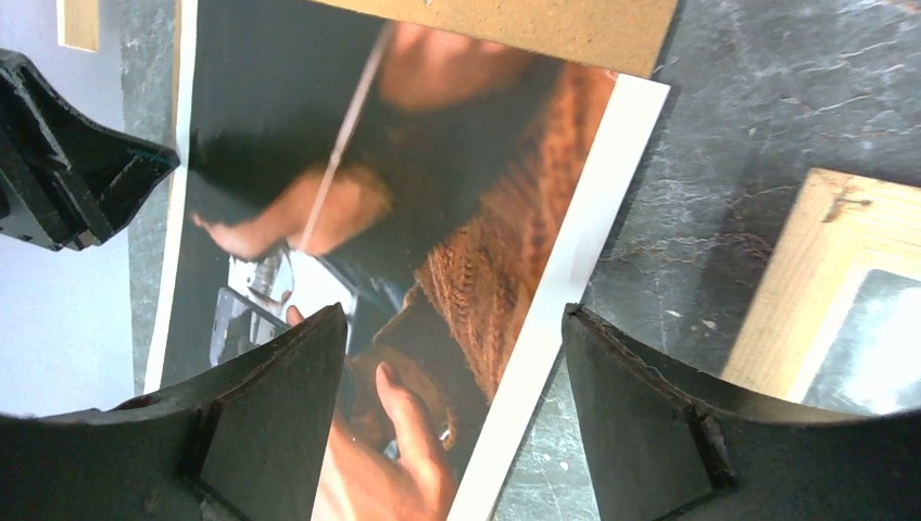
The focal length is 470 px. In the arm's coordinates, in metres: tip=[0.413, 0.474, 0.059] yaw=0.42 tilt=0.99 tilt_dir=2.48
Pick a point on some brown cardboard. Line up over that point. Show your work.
Brown cardboard: pixel (605, 33)
Going straight down, the gripper lands at: (516, 300)
Error right in the image ≈ 0.036 m
Error up in the image ≈ 0.092 m
Image right, in the arm's axes = (cos(yaw), sin(yaw)) = (cos(0.42), sin(0.42)) = (0.913, 0.408)
Image up, in the arm's axes = (-sin(yaw), cos(yaw)) = (-0.408, 0.913)
Move = error right × image right + error up × image up = 0.036 × (0.913, 0.408) + 0.092 × (-0.408, 0.913) = (-0.005, 0.099) m
Target = tip + move = (0.413, 0.474) + (-0.005, 0.099) = (0.408, 0.573) m
Length of the move = √((-0.005)² + 0.099²) = 0.099 m
Lined up to begin with (within 0.02 m)? 0.099 ≥ 0.02, so no
